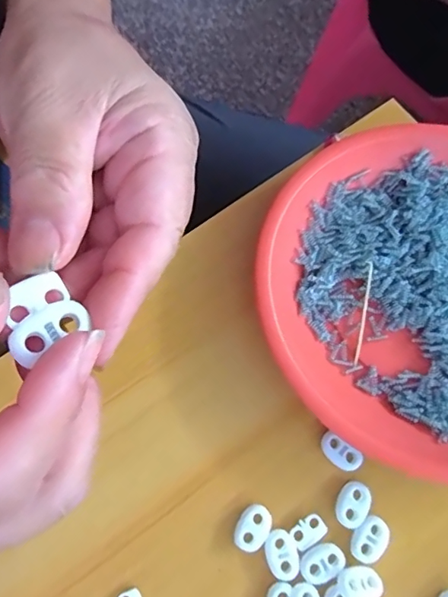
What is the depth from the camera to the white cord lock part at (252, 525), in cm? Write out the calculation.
Opposite edges: (264, 506), (241, 550)
Physical span across the line of sight ≈ 2.5 cm
Span in the image = sqrt((264 - 241)^2 + (550 - 506)^2) = 50 px
Focal length ≈ 490 px
Depth = focal length * physical span / span in the image = 490 * 2.5 / 50 = 24.5 cm
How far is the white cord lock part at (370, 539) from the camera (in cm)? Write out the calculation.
Opposite edges: (385, 521), (354, 558)
Physical span across the line of sight ≈ 2.3 cm
Span in the image = sqrt((385 - 354)^2 + (558 - 521)^2) = 48 px
Depth = focal length * physical span / span in the image = 490 * 2.3 / 48 = 23.5 cm
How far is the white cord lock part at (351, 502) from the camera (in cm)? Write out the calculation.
Opposite edges: (353, 480), (353, 529)
Physical span across the line of sight ≈ 2.5 cm
Span in the image = 529 - 480 = 49 px
Depth = focal length * physical span / span in the image = 490 * 2.5 / 49 = 25.0 cm
